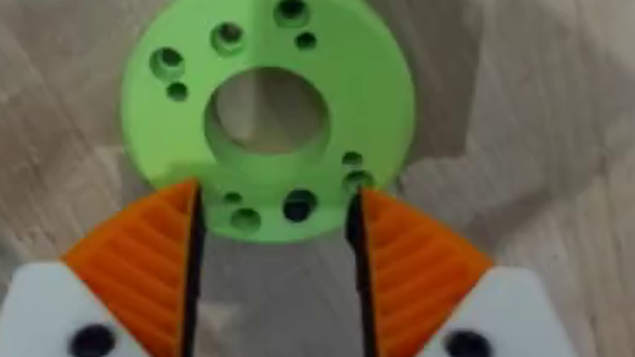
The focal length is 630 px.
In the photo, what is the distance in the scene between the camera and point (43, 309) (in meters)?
0.147

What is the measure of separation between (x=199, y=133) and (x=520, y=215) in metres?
0.119

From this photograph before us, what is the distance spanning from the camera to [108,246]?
168mm

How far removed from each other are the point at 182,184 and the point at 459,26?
97 millimetres

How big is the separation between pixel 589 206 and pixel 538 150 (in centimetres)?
3.2

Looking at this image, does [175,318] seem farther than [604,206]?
No

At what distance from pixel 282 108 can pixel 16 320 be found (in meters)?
0.100

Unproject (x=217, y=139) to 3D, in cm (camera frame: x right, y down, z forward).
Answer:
(-3.2, -1.2, 20.0)

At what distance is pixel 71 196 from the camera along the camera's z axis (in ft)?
0.716

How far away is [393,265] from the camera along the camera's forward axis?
17.1 cm

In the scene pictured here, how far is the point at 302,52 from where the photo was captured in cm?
19.6

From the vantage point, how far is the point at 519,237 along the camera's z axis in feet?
0.773

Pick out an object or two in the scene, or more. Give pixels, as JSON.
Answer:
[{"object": "green ring-shaped disc", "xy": [266, 105]}]

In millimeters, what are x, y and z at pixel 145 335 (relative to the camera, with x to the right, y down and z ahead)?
(-42, 38, 148)

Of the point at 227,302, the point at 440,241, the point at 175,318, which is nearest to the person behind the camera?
the point at 175,318

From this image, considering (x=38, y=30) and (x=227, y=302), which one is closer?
(x=38, y=30)

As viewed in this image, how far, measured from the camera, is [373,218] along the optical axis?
7.21 inches

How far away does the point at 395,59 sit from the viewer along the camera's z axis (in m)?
0.195
